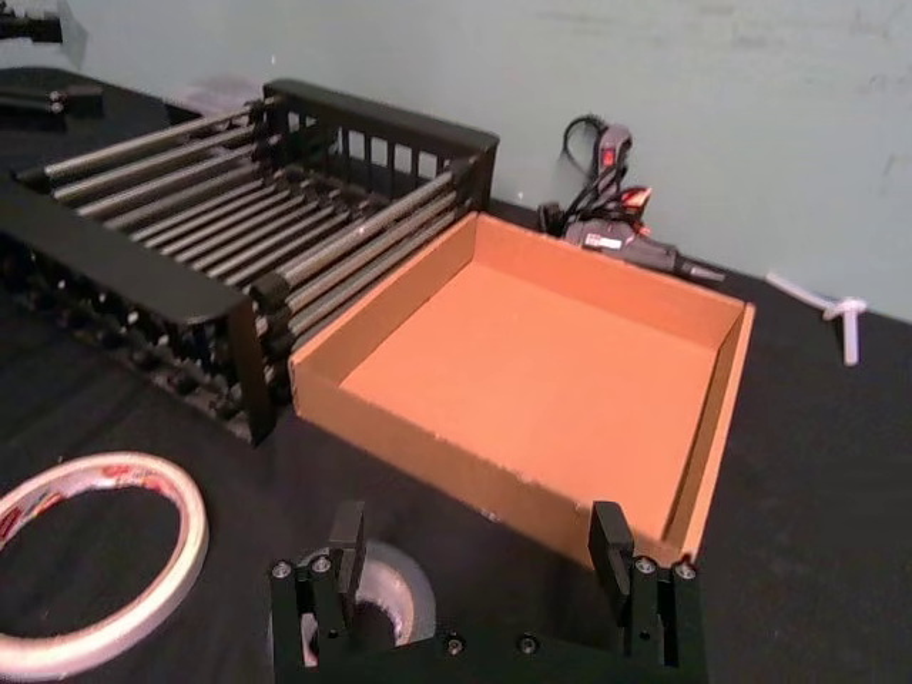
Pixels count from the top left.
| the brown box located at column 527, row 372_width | 20.2 centimetres |
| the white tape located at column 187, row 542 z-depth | 23.0 centimetres |
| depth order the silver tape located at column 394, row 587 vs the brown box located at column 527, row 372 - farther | The brown box |
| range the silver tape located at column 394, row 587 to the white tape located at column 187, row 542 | 8.8 centimetres |
